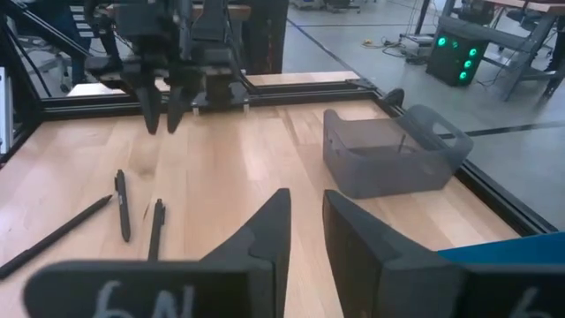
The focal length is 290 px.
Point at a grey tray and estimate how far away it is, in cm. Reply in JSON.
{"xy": [389, 158], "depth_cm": 38.7}
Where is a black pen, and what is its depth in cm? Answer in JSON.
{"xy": [30, 253], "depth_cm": 32.1}
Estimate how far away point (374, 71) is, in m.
3.422
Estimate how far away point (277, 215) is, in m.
0.080
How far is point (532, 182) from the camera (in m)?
1.847
